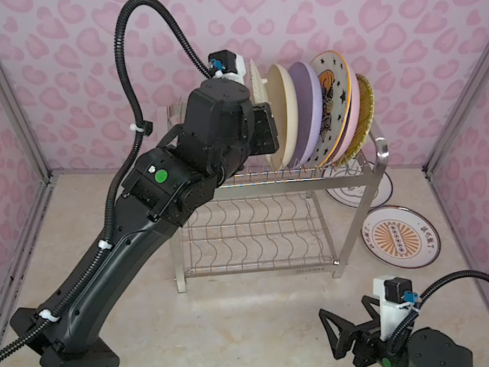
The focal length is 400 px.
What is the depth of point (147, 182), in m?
0.445
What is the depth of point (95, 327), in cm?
46.1
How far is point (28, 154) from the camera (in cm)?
117.8
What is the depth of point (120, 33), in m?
0.418
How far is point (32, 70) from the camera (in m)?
1.005
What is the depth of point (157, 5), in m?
0.463
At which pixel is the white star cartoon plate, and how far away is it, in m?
(332, 65), 0.729 m
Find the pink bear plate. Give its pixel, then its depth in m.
(355, 118), 0.677 m
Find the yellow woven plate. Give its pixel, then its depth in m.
(370, 97), 0.701 m
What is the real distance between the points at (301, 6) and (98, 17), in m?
0.458
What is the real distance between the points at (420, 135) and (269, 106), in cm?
82.8
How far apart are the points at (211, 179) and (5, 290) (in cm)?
82.4
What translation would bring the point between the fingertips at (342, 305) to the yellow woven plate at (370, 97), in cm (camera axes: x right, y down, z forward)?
4.8, -36.1, -0.3
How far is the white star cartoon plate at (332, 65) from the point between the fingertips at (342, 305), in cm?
42.6
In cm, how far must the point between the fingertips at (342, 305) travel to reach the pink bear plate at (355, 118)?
32.0
